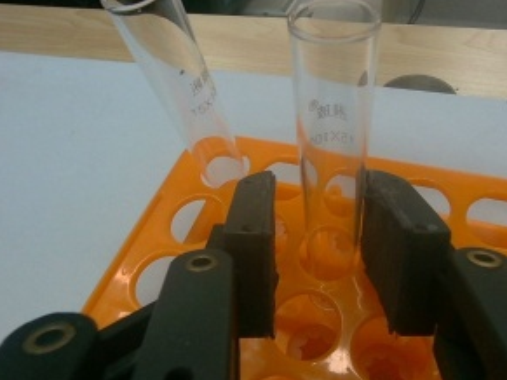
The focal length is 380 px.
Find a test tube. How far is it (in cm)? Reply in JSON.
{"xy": [150, 20], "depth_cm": 7.6}
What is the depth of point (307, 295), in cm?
9.6
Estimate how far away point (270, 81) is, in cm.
24.0
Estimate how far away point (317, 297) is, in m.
0.095
